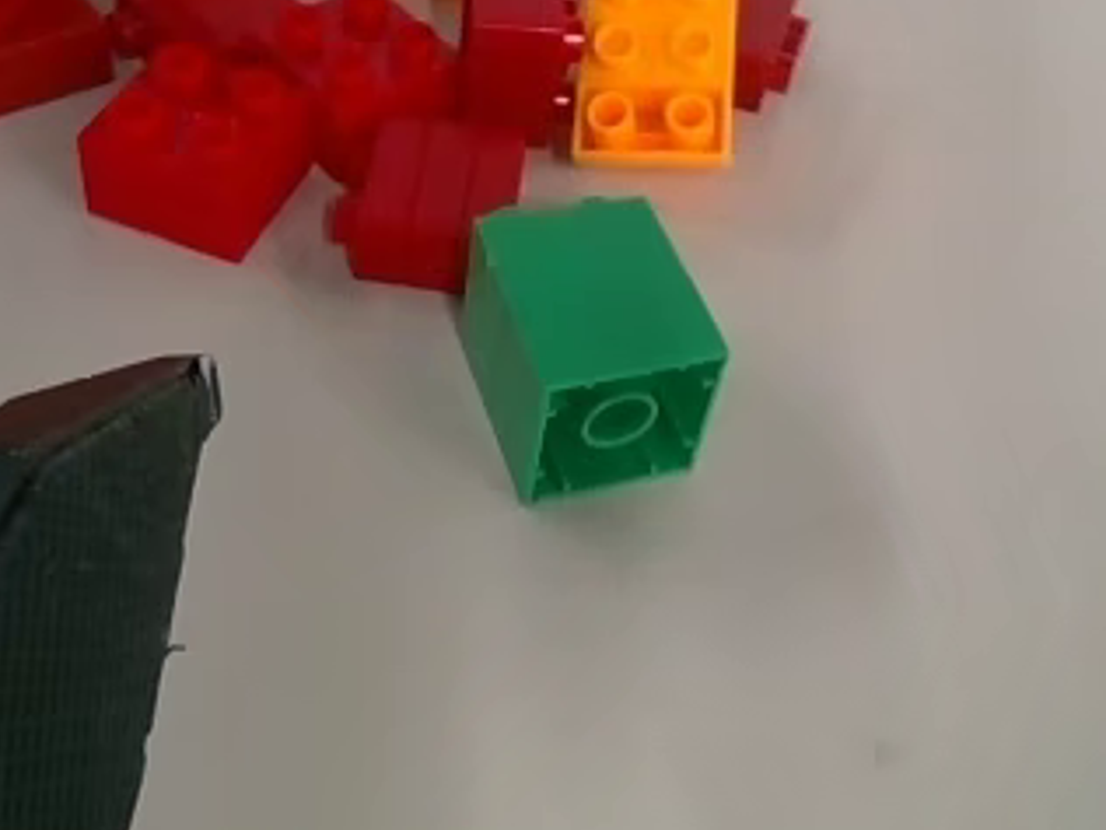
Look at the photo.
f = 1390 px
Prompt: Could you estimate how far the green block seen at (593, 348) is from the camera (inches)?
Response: It's 8.7 inches away.

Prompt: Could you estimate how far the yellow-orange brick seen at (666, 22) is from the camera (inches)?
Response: It's 11.4 inches away.

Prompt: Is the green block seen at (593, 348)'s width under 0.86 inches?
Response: no

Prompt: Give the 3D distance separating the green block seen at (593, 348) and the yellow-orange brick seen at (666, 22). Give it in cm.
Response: That's roughly 9.5 centimetres.

